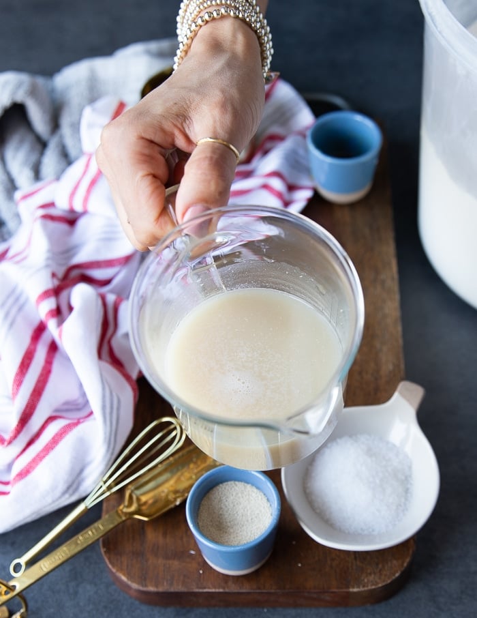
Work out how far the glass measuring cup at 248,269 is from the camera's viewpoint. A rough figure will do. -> 0.61 m
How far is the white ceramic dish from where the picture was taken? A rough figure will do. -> 0.68 m
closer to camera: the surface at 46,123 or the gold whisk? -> The gold whisk
